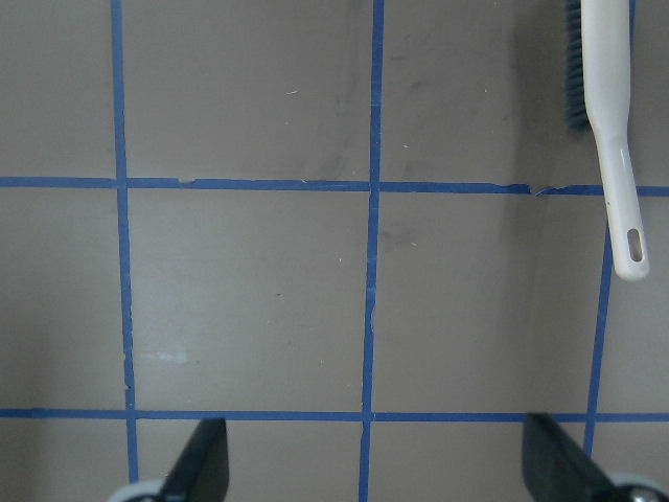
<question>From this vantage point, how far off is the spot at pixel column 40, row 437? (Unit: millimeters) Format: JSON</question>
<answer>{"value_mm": 507}</answer>
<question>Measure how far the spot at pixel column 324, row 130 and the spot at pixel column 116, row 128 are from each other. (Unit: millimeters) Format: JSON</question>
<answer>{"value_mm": 198}</answer>
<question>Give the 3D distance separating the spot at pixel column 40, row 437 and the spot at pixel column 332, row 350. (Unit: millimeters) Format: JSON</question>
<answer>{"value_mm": 322}</answer>
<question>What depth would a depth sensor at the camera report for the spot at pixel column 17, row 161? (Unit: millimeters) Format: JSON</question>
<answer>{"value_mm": 465}</answer>
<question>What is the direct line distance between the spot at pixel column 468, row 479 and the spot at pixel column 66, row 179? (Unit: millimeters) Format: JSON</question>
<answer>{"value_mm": 516}</answer>
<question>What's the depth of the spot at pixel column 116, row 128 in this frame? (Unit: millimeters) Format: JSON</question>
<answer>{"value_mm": 462}</answer>
